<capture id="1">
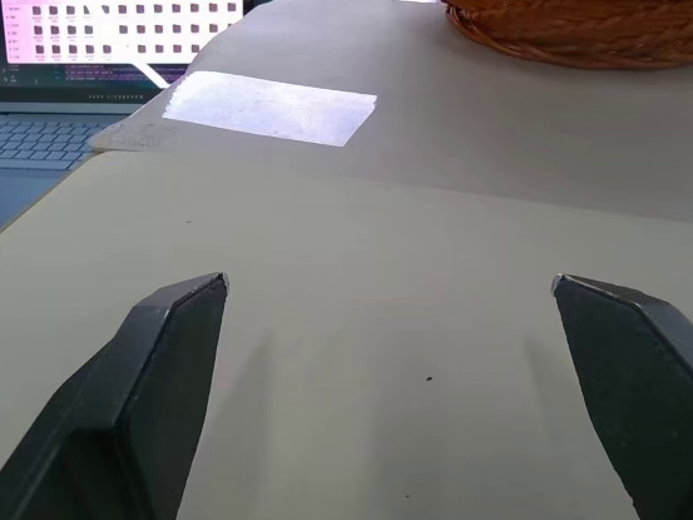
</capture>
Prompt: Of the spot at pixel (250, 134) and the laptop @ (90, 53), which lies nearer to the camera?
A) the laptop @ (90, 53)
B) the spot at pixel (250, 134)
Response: B)

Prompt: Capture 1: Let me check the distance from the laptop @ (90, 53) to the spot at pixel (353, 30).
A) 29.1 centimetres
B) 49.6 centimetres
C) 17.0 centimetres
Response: B)

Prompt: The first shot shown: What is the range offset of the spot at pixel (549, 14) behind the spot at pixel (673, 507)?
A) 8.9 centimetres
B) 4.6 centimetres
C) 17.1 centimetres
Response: C)

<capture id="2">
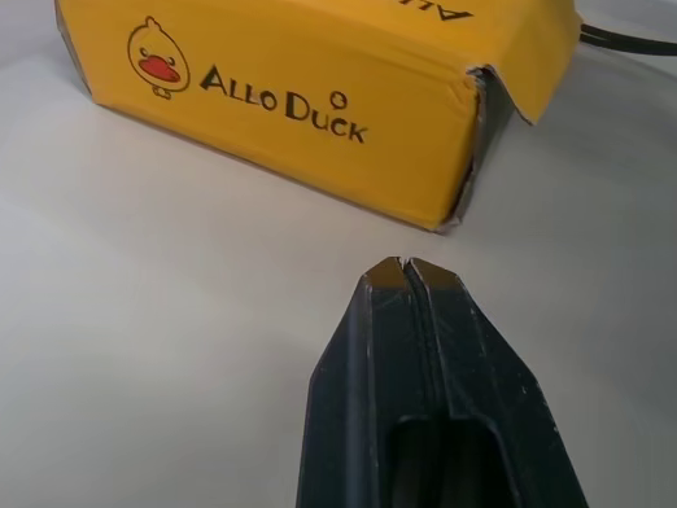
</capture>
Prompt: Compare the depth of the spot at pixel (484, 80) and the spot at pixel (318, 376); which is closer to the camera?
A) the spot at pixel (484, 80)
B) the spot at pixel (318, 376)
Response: B)

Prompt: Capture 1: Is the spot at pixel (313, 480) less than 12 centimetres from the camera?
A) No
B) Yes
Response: B)

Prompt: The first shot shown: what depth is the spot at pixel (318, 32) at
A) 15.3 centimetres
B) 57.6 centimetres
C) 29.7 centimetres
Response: C)

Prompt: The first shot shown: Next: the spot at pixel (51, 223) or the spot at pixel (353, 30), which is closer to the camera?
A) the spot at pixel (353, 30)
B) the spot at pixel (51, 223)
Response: B)

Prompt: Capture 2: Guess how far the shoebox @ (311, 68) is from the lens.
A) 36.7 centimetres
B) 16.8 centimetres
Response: B)

